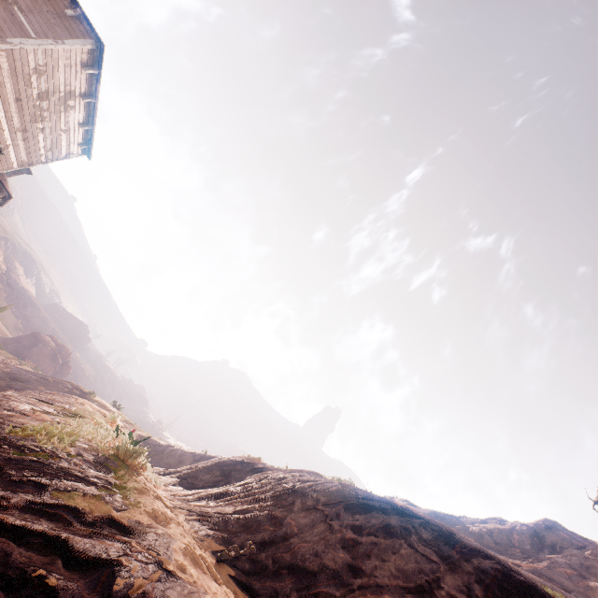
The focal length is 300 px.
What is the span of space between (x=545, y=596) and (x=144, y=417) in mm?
81220

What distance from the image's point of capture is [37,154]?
1573cm

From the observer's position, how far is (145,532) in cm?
272

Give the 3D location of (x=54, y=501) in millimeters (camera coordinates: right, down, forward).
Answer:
(-2118, 1754, 2592)

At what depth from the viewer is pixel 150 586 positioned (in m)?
2.15

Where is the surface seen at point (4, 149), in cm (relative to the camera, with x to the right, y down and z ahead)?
(-1396, -706, 1416)

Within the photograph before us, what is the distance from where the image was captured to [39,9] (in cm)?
1077

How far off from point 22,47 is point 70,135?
229 inches

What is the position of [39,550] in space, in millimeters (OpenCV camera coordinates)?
(-1806, 1753, 2082)

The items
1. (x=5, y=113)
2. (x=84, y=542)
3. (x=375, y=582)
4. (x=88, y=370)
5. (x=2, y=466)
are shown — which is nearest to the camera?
(x=84, y=542)

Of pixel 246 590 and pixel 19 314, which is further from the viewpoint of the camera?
pixel 19 314

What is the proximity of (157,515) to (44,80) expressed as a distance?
16.6 meters

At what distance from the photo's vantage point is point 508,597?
4.11 meters

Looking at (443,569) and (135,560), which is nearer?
(135,560)

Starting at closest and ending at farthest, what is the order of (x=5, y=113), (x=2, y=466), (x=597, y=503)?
1. (x=2, y=466)
2. (x=5, y=113)
3. (x=597, y=503)

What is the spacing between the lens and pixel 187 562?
259cm

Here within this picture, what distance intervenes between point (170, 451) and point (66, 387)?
28.6ft

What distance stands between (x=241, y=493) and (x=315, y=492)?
1542 mm

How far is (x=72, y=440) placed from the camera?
12.4 feet

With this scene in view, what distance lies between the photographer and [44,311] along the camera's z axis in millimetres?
64875

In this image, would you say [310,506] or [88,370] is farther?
[88,370]

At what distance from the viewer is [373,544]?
4652 millimetres

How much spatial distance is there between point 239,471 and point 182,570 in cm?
907
